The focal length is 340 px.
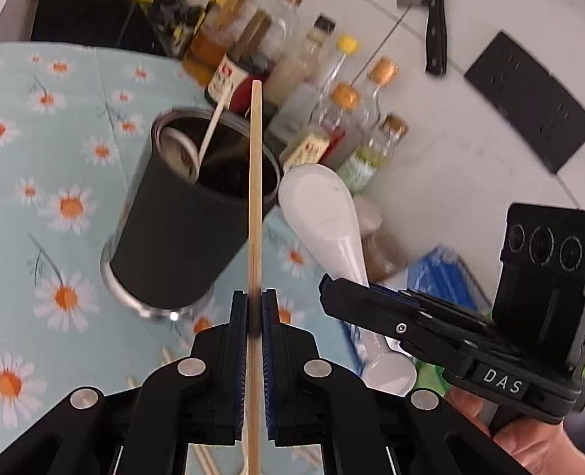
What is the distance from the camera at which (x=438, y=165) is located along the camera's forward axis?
42.5 cm

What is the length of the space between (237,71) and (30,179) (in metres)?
0.378

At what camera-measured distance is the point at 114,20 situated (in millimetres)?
740

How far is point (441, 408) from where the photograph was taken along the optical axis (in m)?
0.065

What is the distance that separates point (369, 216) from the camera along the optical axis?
445mm

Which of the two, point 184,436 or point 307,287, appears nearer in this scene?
point 184,436

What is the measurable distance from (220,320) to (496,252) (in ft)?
1.113

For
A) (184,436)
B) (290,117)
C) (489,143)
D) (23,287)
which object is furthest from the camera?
(290,117)

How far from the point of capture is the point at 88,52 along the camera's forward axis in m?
0.480

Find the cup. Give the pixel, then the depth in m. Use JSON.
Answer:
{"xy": [188, 227], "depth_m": 0.217}

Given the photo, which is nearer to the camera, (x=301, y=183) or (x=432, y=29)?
(x=301, y=183)

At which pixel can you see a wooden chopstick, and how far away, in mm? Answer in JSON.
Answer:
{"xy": [255, 199], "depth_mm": 140}

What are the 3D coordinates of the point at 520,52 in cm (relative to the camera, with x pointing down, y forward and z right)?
(-21.6, 30.9, 28.8)

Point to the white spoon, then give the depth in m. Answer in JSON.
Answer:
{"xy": [325, 222], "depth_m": 0.157}

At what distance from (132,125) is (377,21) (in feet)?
1.326

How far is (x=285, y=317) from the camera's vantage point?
38.8 centimetres

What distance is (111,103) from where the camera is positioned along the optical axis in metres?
0.436

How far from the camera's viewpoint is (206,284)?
0.963 ft

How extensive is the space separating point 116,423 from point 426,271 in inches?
15.95

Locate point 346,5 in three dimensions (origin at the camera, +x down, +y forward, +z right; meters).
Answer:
(-0.384, 0.478, 0.100)
